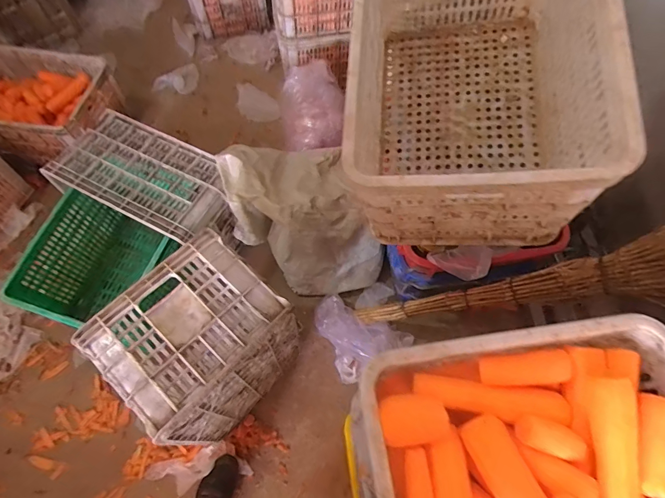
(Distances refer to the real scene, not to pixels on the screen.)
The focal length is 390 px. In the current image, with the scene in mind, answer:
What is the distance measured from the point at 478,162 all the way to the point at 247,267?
504 millimetres

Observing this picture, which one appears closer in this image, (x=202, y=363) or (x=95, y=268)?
(x=202, y=363)

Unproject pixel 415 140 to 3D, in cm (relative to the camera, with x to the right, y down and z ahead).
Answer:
(17.0, -22.2, 80.6)

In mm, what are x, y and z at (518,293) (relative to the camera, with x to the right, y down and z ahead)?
(420, 99, 885)

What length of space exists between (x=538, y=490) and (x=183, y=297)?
0.632 m

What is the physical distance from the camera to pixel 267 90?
167.8 cm

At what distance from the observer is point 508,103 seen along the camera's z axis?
78.7 centimetres

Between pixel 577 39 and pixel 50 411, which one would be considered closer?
pixel 577 39

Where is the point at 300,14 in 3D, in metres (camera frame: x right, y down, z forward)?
(-0.105, -0.783, 1.312)

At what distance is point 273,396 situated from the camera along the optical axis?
3.814 ft

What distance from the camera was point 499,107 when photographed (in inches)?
31.07

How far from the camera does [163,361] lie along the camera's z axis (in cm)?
72.0

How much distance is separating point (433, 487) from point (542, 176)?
1.191 ft

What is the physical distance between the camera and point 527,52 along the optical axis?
80.9cm

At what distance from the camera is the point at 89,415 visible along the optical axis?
1.105m

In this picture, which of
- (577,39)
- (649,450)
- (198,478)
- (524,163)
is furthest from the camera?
(198,478)

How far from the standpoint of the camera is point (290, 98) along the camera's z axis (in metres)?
1.280

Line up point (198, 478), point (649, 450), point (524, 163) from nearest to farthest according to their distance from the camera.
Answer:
1. point (649, 450)
2. point (524, 163)
3. point (198, 478)

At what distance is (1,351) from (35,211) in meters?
0.442

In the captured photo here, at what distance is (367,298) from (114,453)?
32.96 inches

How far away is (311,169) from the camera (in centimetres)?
118.5

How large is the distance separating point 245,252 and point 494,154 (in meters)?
0.838

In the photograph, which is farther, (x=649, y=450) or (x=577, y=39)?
(x=577, y=39)
